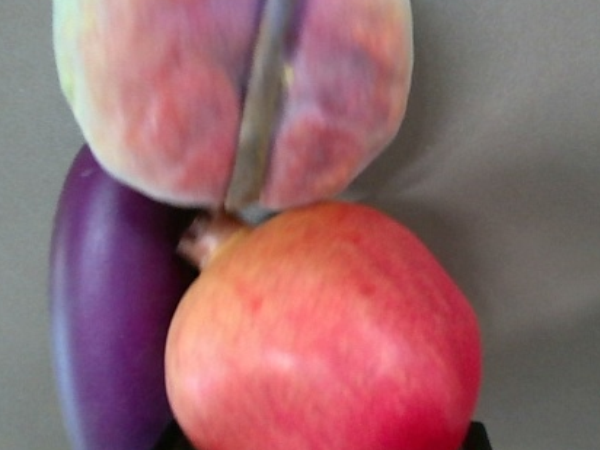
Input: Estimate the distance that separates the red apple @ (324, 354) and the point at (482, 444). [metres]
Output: About 0.050 metres.
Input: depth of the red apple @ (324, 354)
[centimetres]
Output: 11.4 centimetres, roughly.
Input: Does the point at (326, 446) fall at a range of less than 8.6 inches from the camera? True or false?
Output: true
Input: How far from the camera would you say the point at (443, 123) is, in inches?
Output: 6.4 inches from the camera.
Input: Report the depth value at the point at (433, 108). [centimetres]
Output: Roughly 16.2 centimetres from the viewpoint.
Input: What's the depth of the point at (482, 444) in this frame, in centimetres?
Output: 13.1 centimetres, roughly.
